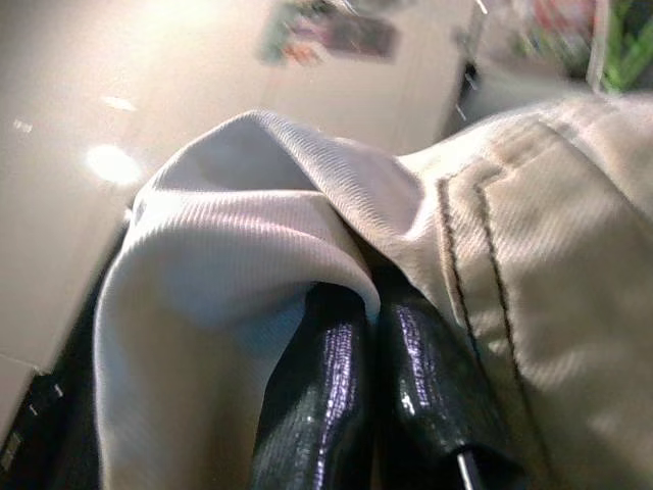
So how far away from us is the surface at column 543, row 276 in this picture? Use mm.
The depth is 71 millimetres.
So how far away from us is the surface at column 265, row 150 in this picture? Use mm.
The depth is 103 millimetres.
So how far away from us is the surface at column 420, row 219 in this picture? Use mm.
The depth is 86 millimetres.
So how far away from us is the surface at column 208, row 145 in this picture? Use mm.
The depth is 103 millimetres.
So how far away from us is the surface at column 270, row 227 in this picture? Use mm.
The depth is 76 millimetres.
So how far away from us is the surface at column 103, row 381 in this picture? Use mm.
The depth is 70 millimetres.
